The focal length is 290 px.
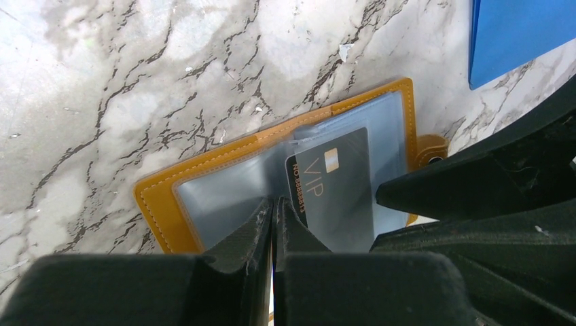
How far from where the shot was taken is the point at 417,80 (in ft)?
0.614

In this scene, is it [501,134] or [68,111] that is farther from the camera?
[501,134]

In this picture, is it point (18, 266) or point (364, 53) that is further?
point (364, 53)

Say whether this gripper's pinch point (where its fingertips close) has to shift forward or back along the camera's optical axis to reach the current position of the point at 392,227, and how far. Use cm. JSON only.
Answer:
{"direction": "forward", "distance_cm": 4.4}

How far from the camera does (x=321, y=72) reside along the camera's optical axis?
15.0 cm

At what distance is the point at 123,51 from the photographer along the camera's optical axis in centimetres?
10.6

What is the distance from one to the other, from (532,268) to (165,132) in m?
0.154

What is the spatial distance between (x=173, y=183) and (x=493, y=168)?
151mm

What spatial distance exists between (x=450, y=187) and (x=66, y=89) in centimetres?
17.7

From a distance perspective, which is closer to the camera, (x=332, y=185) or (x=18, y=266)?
(x=18, y=266)

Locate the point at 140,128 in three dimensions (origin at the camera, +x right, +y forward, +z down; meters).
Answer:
(-0.060, 0.116, -0.015)

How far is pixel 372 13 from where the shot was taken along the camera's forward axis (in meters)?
0.156

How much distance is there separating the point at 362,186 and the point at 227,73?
9.6cm

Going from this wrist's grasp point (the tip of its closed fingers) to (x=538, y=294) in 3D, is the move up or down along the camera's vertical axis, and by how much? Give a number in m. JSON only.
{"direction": "down", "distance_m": 0.030}

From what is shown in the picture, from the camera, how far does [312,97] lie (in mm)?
152

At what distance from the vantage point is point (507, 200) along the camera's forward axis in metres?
0.151

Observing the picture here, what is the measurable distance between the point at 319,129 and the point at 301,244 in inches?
2.95

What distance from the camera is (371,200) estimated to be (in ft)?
0.578

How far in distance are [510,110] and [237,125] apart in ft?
0.829

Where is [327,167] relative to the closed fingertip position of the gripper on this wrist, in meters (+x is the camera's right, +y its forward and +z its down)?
(0.026, 0.004, -0.018)

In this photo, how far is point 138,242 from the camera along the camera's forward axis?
0.128 metres

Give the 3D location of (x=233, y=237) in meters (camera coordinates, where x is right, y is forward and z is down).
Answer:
(-0.018, 0.092, 0.022)

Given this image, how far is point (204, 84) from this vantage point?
0.123 m

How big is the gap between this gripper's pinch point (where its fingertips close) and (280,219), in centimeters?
4.0

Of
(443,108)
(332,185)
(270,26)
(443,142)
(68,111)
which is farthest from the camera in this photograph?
(443,108)

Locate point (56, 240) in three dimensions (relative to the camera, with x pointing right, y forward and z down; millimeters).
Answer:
(-90, 112, 28)

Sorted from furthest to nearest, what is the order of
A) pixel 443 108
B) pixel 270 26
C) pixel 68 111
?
pixel 443 108
pixel 270 26
pixel 68 111
